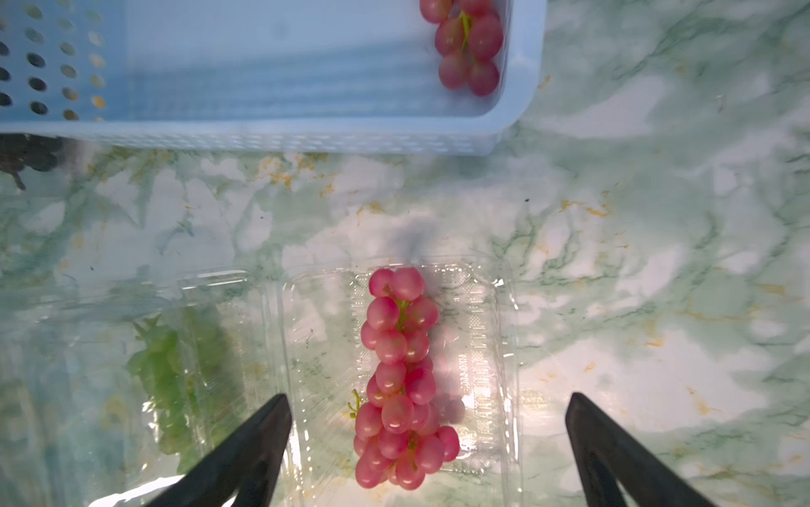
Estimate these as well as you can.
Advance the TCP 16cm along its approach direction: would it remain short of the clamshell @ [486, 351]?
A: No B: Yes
A
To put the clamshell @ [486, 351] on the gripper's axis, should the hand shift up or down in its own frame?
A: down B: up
A
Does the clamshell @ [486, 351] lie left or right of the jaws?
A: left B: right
B
